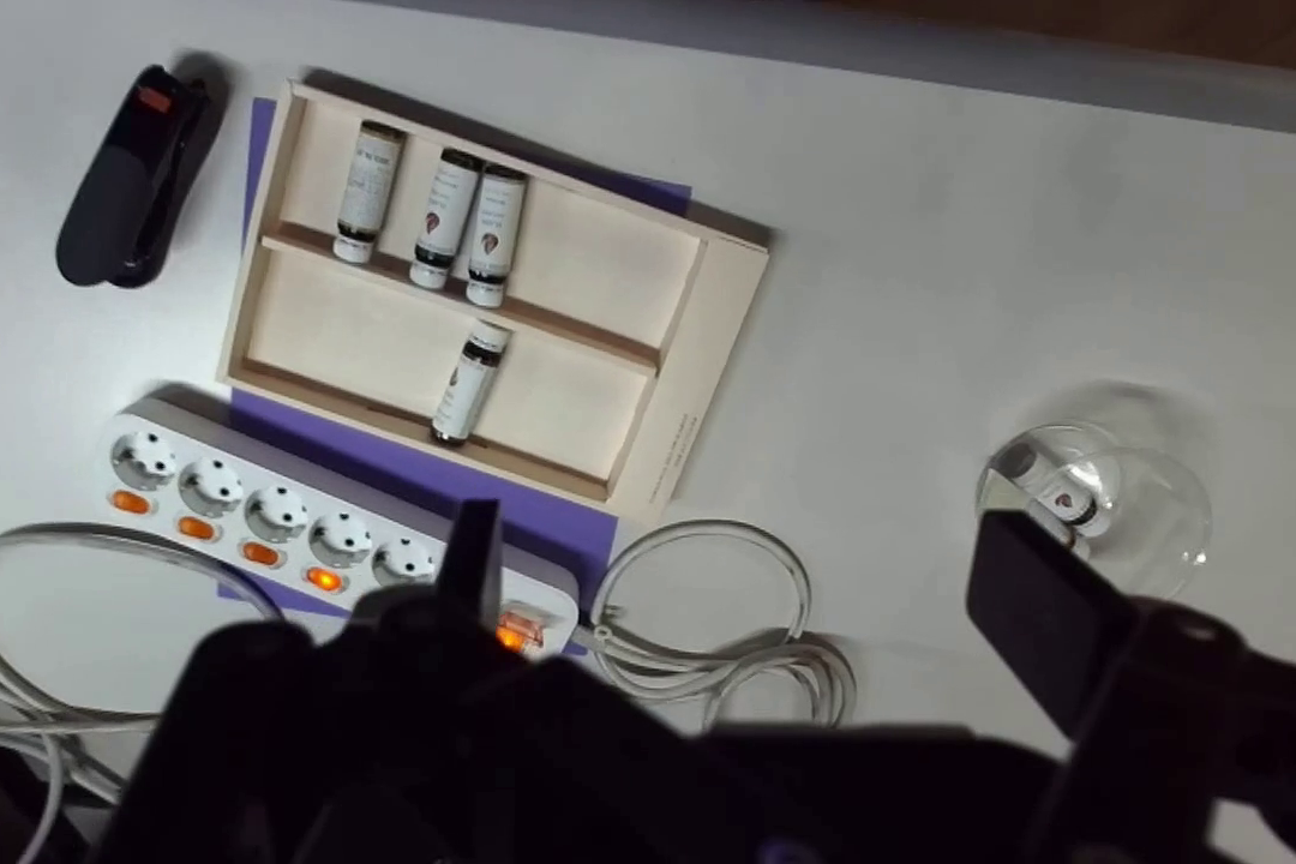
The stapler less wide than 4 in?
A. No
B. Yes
B
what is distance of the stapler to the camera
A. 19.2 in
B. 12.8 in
A
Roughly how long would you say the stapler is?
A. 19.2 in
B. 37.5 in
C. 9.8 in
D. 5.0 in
D
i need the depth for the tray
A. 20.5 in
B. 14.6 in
A
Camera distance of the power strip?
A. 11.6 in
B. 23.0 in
B
